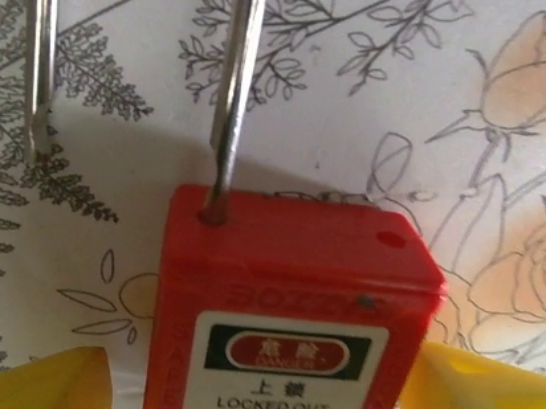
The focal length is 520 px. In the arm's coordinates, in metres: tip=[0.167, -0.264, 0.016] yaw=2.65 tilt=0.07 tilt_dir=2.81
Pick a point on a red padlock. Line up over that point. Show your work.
Red padlock: pixel (289, 352)
Where the gripper would land: (255, 369)
Offset right in the image ≈ 0.003 m
Offset up in the image ≈ 0.018 m
Image right, in the arm's axes = (cos(yaw), sin(yaw)) = (cos(2.65), sin(2.65)) = (-0.882, 0.472)
Image up, in the arm's axes = (-sin(yaw), cos(yaw)) = (-0.472, -0.882)
Move = offset right × image right + offset up × image up = 0.003 × (-0.882, 0.472) + 0.018 × (-0.472, -0.882) = (-0.011, -0.014) m
Goal = tip + move = (0.167, -0.264) + (-0.011, -0.014) = (0.156, -0.278) m
Length of the move = √((-0.011)² + (-0.014)²) = 0.018 m
Lined up to begin with (within 0.02 m)? 0.018 < 0.02, so yes
